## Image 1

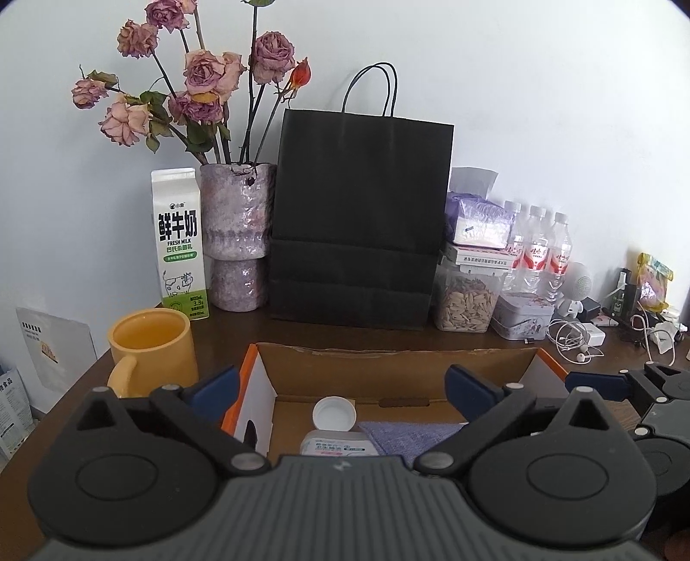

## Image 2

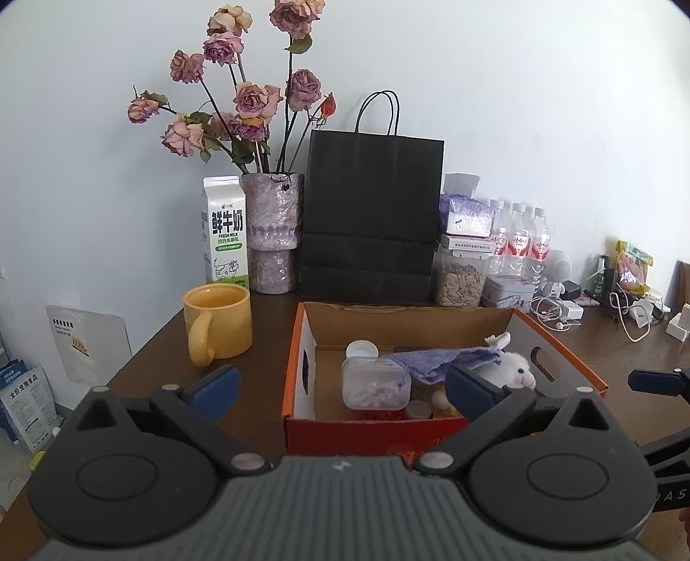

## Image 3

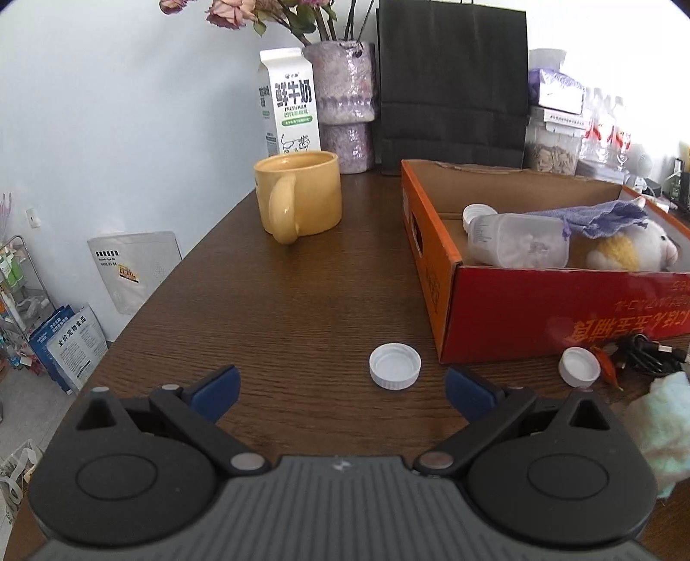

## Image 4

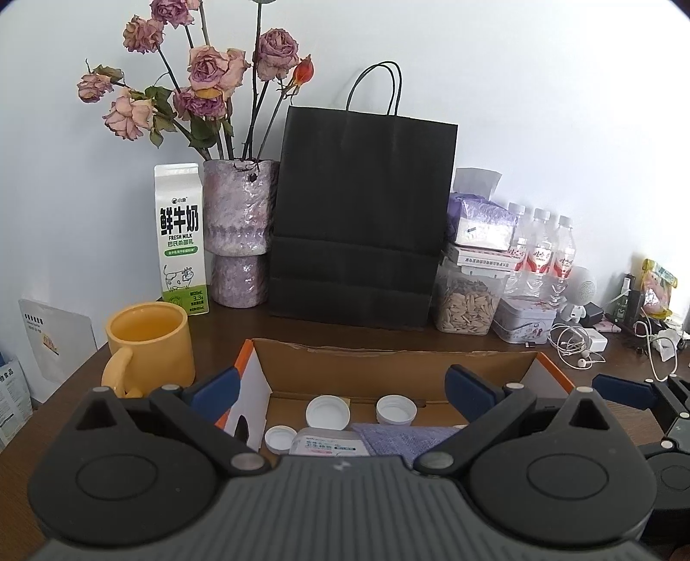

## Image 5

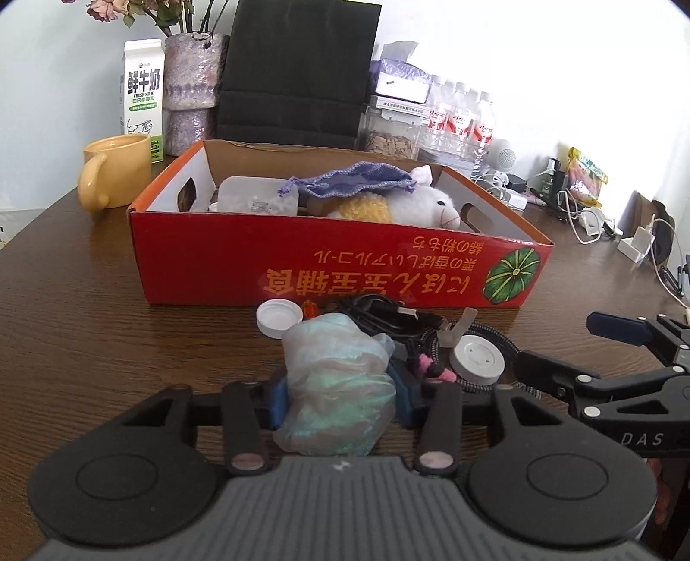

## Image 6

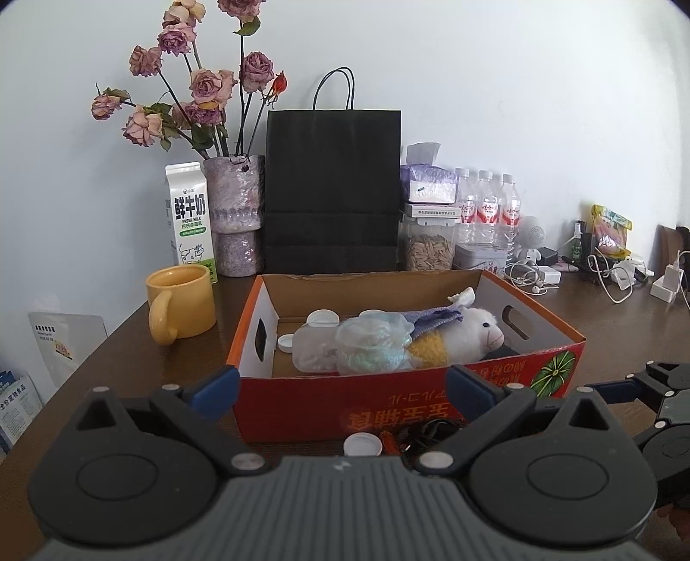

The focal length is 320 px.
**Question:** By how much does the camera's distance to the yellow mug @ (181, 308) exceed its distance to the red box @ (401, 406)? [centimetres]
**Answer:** 14.0 cm

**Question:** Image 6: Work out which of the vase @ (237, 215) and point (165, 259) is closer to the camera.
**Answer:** the vase @ (237, 215)

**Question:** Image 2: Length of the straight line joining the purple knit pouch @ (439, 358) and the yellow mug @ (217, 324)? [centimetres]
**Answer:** 26.5 cm

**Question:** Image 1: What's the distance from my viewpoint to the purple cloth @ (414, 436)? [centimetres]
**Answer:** 21.6 cm

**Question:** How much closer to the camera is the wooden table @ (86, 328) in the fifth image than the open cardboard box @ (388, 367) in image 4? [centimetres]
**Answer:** 14.9 cm

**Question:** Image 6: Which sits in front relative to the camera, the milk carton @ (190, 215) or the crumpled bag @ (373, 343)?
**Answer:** the crumpled bag

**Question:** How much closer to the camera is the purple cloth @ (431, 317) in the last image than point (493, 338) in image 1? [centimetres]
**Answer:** 20.9 cm

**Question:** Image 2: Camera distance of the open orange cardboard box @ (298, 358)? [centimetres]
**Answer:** 30.2 cm

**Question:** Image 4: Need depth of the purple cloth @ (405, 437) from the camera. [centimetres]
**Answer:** 21.3 cm

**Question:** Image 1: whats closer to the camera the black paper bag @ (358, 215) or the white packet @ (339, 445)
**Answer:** the white packet

